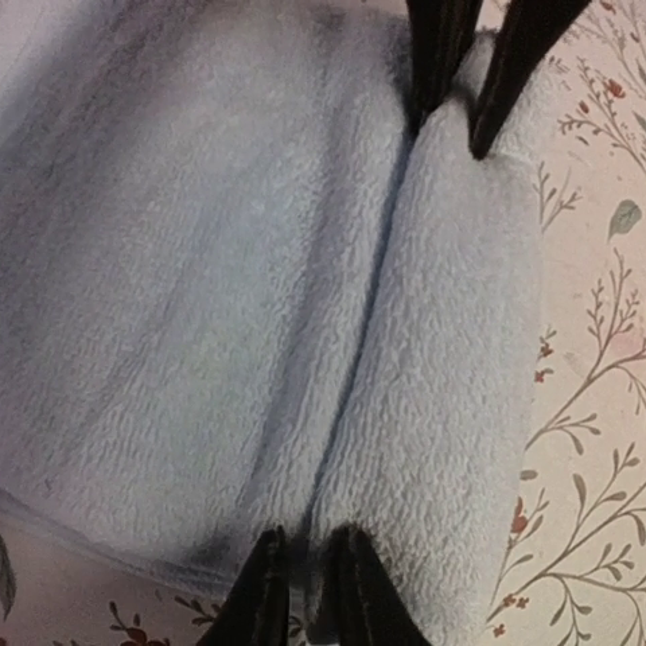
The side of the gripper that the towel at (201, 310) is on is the left.
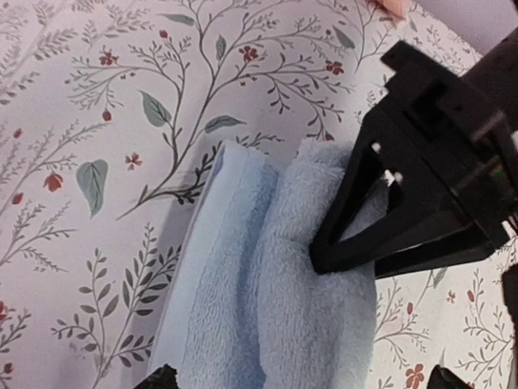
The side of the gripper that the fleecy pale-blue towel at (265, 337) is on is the left.
